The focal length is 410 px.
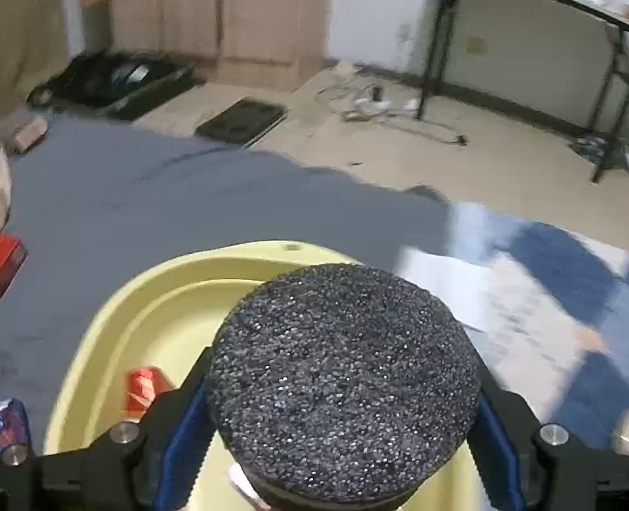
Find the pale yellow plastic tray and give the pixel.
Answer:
(131, 318)

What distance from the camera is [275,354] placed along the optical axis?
0.294ft

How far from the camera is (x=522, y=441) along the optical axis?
0.07 metres

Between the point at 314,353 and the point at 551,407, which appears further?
the point at 551,407

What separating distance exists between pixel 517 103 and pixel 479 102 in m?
0.20

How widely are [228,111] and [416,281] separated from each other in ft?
4.36

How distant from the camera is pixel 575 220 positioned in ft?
3.93

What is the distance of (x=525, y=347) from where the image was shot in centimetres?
28.4

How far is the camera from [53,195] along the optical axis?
1.254ft

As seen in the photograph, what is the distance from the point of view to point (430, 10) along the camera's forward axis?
63.32 inches

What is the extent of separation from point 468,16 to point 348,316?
1968mm

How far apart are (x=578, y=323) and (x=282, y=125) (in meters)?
1.34

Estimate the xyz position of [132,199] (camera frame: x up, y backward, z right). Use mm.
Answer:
(58, -385, -189)

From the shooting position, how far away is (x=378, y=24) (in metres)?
1.75

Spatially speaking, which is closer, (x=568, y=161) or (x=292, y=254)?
(x=292, y=254)

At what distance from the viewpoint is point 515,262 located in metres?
0.34

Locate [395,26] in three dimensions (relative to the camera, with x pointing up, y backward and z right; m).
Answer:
(1.125, -1.726, 0.386)

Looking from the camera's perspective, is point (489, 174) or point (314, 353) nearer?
point (314, 353)
